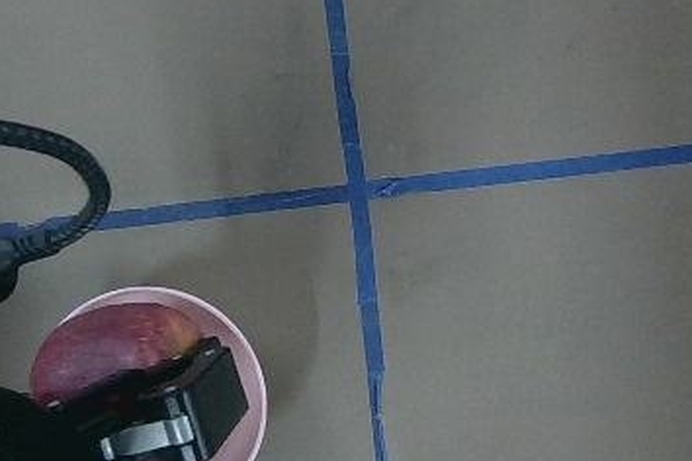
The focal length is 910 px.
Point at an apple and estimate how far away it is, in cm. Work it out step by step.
Location: (104, 342)
Endpoints: (31, 372), (181, 314)
Span in the image = sqrt((181 - 31)^2 + (372 - 314)^2) = 161 px
Physical span: about 7.2 cm
Depth = focal length * physical span / span in the image = 910 * 7.2 / 161 = 40.7 cm
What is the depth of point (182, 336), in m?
0.417
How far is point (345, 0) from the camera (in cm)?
49.0
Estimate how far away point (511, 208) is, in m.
0.496
